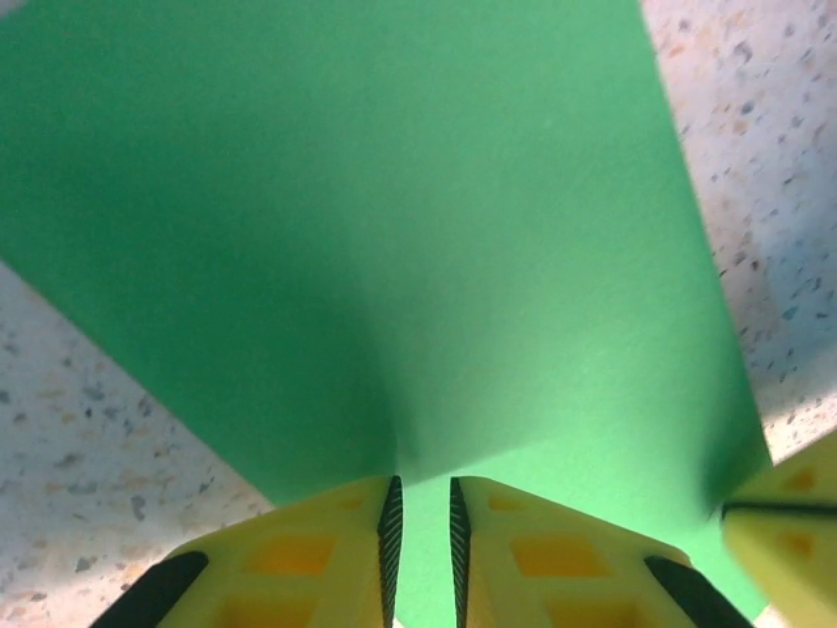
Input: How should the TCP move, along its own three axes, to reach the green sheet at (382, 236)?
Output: left by 0.7 cm, up by 4.6 cm, forward by 1.3 cm
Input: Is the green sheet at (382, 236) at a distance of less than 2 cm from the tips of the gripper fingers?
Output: no
